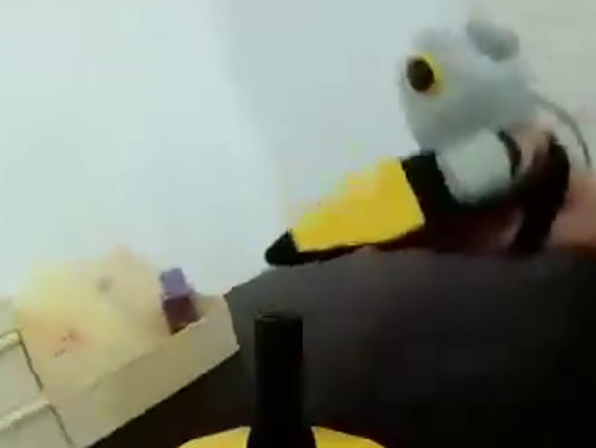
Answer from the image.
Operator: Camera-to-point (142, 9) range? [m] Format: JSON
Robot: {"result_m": 0.602}
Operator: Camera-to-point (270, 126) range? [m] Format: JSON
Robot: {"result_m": 0.741}
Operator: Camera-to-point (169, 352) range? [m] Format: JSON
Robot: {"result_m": 0.340}
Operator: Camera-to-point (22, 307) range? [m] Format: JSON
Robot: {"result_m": 0.337}
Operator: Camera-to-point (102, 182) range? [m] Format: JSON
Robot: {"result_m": 0.519}
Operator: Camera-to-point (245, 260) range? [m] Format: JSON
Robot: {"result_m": 0.741}
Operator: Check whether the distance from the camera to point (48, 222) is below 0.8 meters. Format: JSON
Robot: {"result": true}
